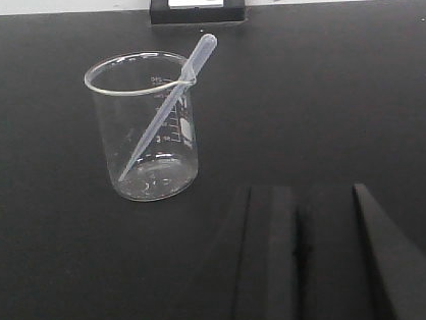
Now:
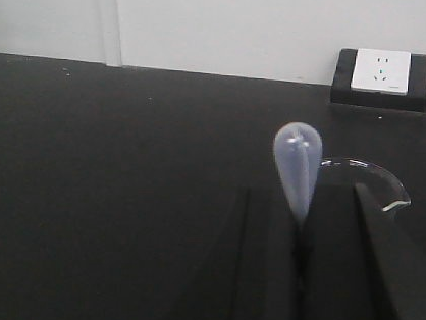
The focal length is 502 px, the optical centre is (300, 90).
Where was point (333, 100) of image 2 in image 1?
[154, 21]
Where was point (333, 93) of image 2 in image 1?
[152, 14]
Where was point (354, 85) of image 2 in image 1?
[171, 3]
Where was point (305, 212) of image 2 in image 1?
moved
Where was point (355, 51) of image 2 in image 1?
out of view
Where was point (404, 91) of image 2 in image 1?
[220, 3]
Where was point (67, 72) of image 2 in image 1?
out of view
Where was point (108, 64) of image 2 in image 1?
out of view
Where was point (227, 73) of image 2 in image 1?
[36, 12]
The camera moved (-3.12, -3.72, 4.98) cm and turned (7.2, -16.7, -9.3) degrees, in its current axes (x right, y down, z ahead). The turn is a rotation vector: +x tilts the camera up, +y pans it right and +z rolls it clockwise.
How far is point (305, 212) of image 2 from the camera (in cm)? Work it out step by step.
In image 1: it moved, so can't triangulate
Depth by eye ≈ 11.6 cm
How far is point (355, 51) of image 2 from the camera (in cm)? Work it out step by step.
In image 1: out of view, so can't triangulate
Depth by eye ≈ 84.0 cm
